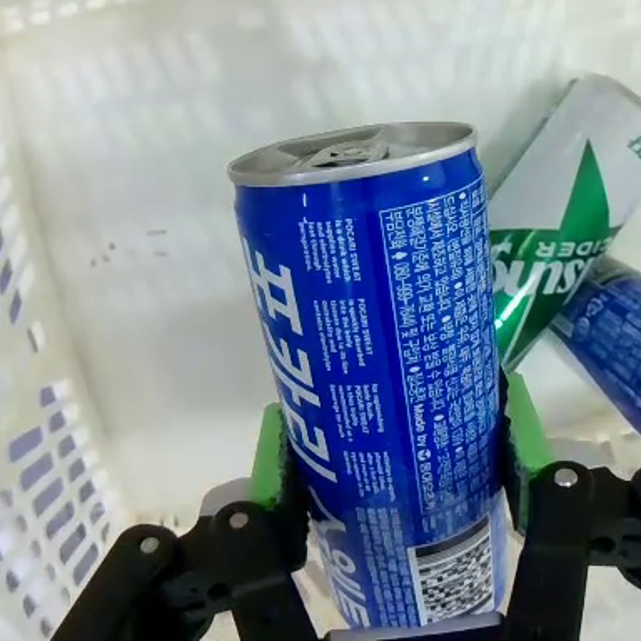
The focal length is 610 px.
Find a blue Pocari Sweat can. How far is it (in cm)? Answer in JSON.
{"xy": [363, 222], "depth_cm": 10.1}
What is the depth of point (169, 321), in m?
0.250
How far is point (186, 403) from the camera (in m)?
0.261
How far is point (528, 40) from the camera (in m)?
0.242
